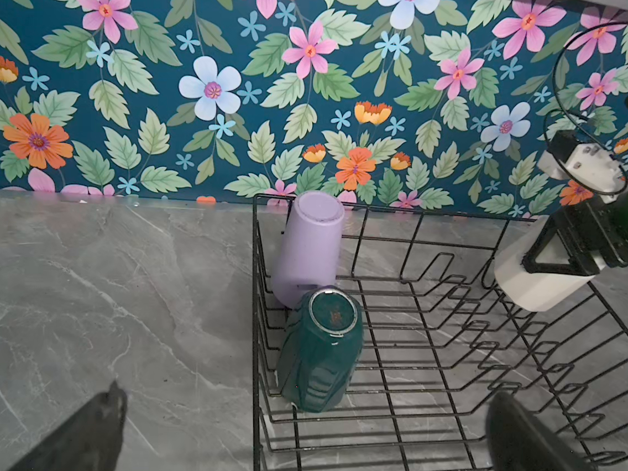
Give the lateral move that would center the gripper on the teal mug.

That's 0.021m right.

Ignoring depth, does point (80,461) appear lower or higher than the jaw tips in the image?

Point (80,461) is lower in the image.

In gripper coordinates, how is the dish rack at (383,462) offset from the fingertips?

0.086m right, 0.316m down and 0.171m forward.

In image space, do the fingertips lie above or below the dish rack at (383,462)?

In the photo, the fingertips are above the dish rack at (383,462).

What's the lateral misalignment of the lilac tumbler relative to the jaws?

Around 0.006m right.

